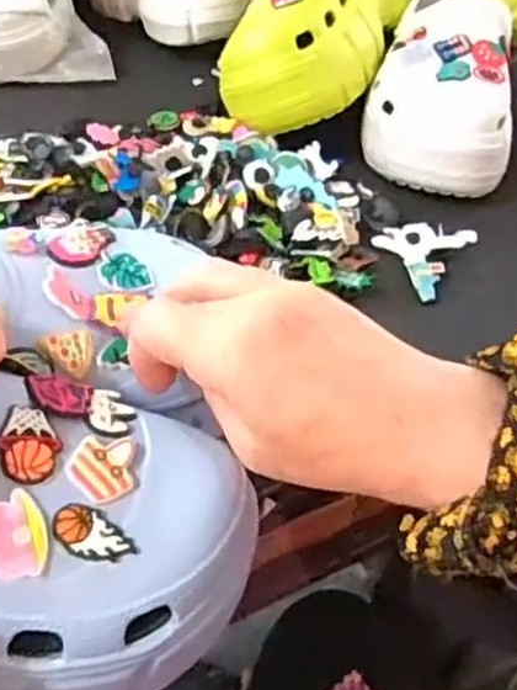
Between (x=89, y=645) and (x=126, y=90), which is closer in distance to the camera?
(x=89, y=645)

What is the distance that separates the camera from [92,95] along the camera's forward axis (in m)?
0.700

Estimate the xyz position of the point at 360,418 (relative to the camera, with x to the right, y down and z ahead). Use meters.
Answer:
(0.034, 0.024, 0.274)

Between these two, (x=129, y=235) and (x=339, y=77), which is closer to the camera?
(x=129, y=235)

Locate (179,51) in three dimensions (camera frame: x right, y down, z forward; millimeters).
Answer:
(-78, -289, 772)

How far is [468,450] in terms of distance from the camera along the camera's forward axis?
0.888ft

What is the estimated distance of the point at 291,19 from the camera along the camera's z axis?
0.568 m

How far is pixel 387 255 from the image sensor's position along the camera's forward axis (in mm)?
537

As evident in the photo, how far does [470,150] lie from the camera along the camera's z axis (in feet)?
1.827

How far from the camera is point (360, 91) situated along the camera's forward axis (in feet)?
1.981

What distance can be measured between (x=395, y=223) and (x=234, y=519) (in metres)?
0.305

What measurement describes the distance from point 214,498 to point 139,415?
1.74 inches

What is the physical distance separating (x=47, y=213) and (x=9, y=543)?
1.004ft

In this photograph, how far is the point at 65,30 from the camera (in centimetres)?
69.5

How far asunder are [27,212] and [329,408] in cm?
33.4

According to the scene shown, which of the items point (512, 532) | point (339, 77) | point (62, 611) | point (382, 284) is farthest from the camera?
point (339, 77)

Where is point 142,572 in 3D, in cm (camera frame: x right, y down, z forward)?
(-4.1, 7.9, 29.3)

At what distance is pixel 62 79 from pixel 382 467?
55.6 cm

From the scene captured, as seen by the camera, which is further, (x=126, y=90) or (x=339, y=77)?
(x=126, y=90)

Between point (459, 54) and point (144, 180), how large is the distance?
0.255 meters

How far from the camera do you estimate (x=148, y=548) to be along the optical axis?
0.968ft

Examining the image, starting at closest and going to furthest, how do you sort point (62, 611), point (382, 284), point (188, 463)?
point (62, 611), point (188, 463), point (382, 284)

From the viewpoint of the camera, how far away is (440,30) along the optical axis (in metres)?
0.600
